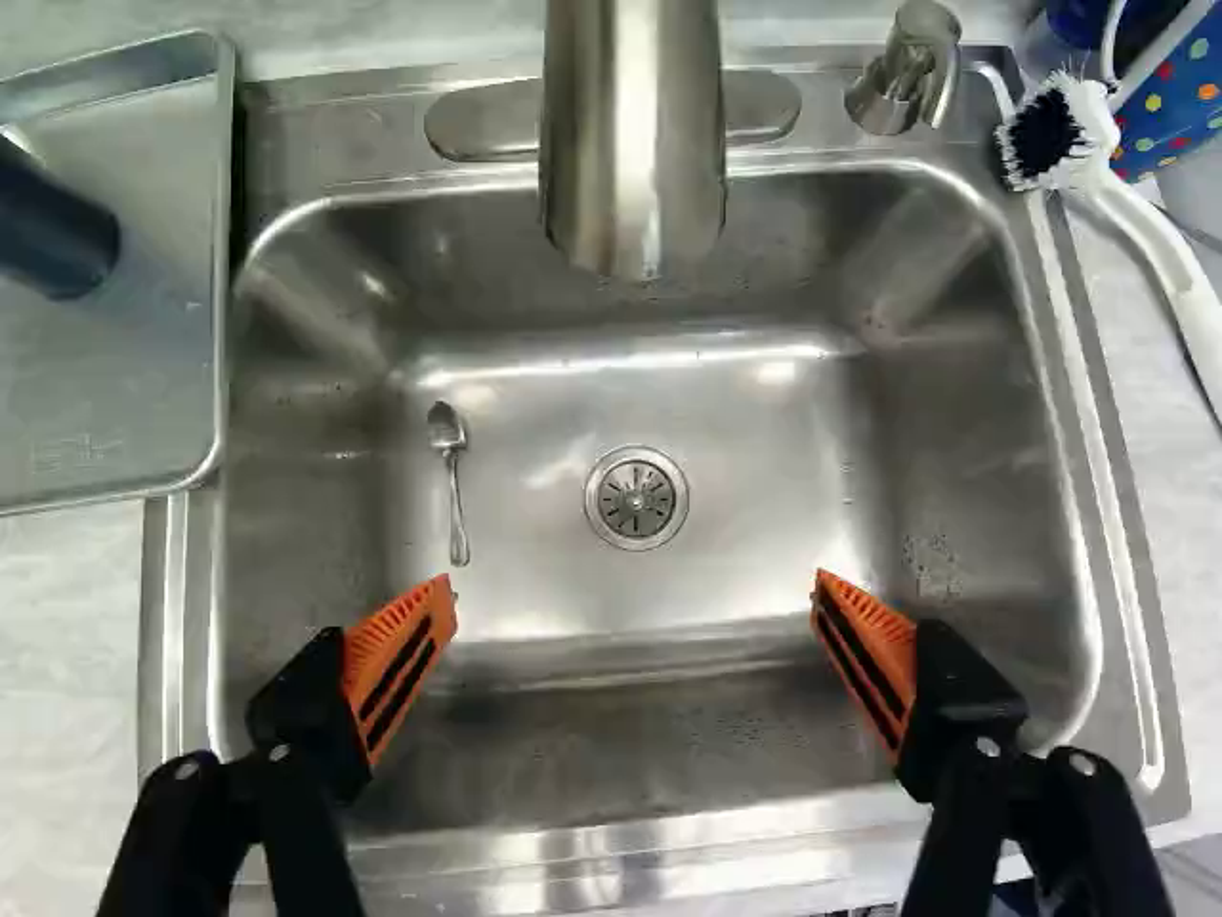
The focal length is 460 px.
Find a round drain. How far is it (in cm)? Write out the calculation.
Location: (634, 488)
Endpoints: (585, 498), (688, 498)
Apparent size = 688 - 585 = 103 px
Actual size ~ 11.4 cm
Depth = focal length * actual size / apparent size = 460 * 11.4 / 103 = 50.9 cm
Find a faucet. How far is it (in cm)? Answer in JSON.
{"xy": [634, 109], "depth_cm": 10.4}
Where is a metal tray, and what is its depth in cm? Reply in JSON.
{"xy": [111, 373], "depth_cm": 28.2}
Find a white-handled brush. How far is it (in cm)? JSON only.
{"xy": [1058, 142], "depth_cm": 28.0}
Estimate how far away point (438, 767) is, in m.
0.332
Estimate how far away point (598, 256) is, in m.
0.120
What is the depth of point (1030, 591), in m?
0.318
